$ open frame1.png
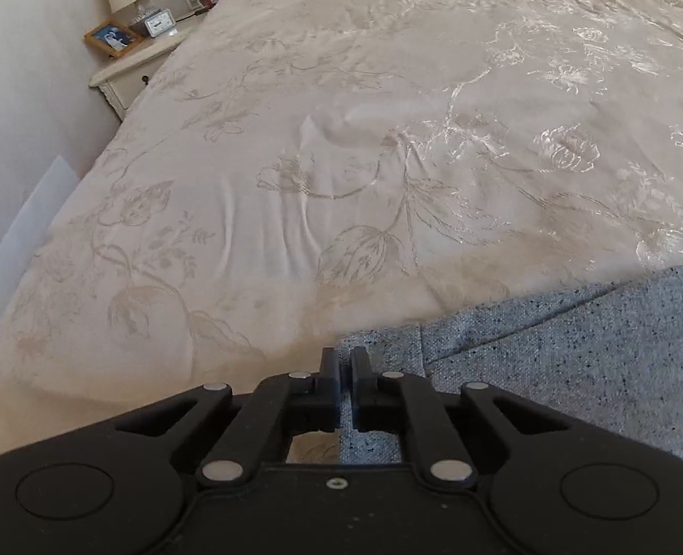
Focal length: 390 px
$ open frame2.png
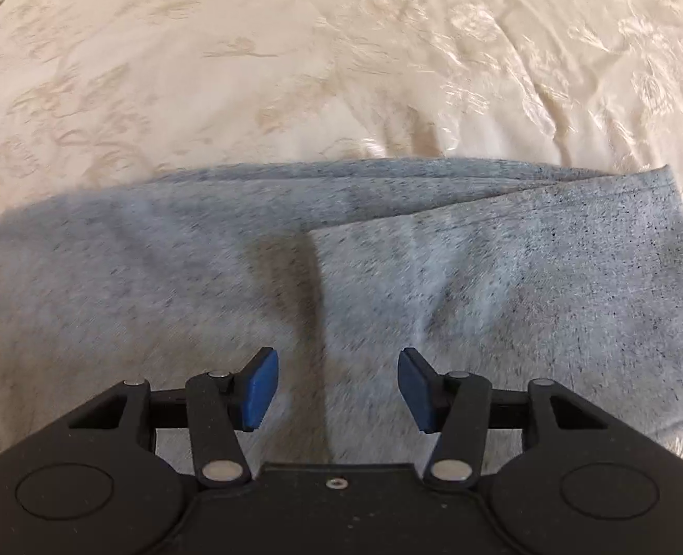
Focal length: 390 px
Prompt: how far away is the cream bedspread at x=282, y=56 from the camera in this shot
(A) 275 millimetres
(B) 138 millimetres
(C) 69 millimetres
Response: A

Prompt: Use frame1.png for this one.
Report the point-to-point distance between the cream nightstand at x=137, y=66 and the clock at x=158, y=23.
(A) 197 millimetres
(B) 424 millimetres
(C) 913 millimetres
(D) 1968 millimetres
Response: A

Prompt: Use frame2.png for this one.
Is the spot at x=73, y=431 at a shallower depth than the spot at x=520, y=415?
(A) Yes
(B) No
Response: A

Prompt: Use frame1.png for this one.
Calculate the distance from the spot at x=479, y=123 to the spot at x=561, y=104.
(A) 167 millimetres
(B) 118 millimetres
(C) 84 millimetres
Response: C

